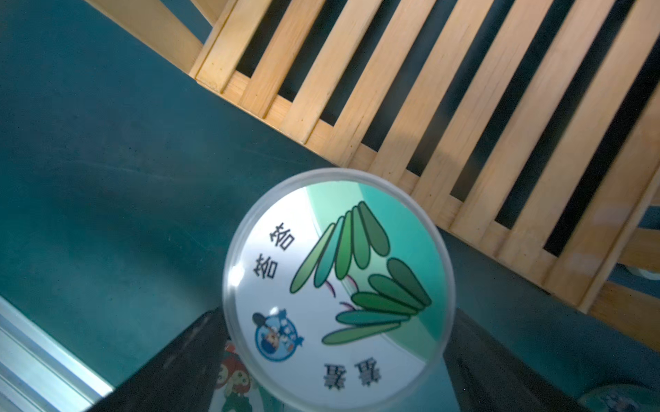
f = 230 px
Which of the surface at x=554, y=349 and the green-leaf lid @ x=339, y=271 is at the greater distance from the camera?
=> My answer is the surface at x=554, y=349.
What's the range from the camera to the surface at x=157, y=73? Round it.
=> It's roughly 18 centimetres from the lens.
